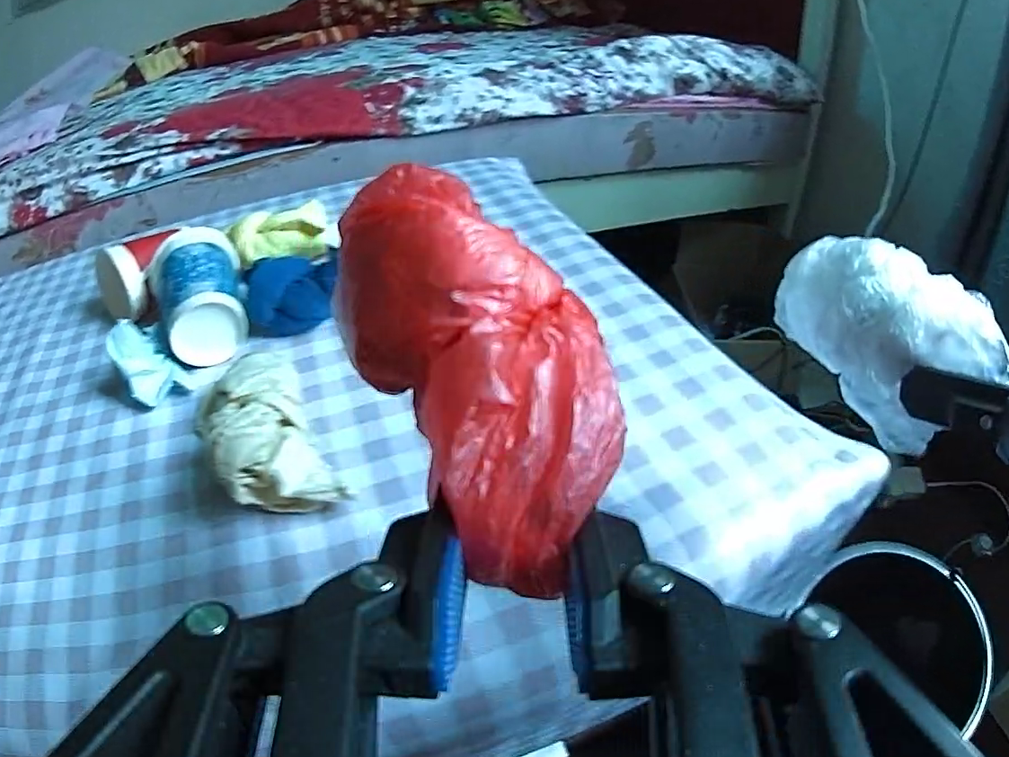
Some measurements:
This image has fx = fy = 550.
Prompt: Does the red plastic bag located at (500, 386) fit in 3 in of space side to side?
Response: yep

